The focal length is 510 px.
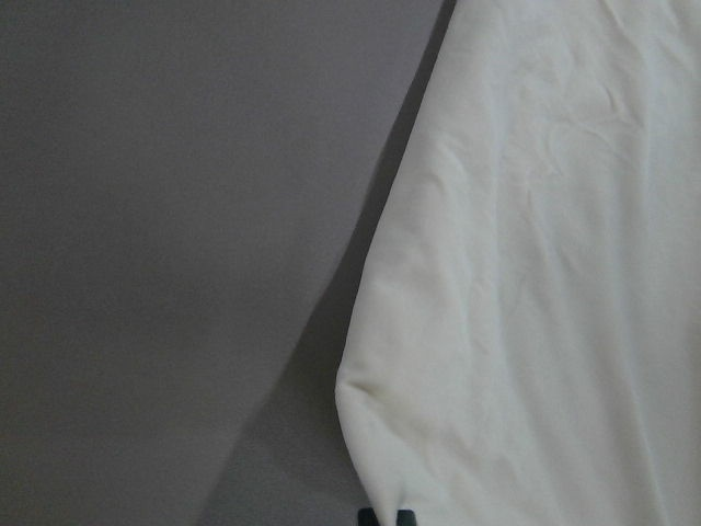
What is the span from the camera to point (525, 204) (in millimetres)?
234

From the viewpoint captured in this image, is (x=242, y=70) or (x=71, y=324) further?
(x=242, y=70)

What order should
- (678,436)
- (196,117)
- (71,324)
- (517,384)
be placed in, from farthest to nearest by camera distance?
(678,436) > (517,384) > (196,117) > (71,324)

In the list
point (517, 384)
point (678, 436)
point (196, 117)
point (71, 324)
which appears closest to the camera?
point (71, 324)

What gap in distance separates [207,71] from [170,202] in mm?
54

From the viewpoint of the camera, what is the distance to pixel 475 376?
21.1 cm

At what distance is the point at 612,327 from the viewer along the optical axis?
0.800ft

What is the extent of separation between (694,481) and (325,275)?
213mm

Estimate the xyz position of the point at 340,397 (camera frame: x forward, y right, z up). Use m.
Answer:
(0.170, -0.004, -0.044)

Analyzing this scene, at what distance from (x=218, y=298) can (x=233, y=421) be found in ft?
0.152

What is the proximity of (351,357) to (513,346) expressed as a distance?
83mm

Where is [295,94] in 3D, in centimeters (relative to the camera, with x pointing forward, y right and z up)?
(20.9, -2.3, 7.0)

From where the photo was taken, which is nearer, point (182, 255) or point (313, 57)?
point (182, 255)

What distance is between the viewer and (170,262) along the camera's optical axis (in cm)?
18.8

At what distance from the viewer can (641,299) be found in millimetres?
252

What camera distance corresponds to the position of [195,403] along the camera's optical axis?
0.187 meters

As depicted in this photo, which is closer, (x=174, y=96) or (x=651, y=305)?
(x=174, y=96)

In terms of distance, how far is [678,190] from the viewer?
0.881ft

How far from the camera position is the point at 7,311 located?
0.170 metres

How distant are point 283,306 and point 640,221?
7.31 inches

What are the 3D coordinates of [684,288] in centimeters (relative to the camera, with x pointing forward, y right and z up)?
(26.1, 17.1, -1.2)

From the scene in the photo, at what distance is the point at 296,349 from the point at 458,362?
0.065 metres

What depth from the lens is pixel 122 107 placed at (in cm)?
18.8
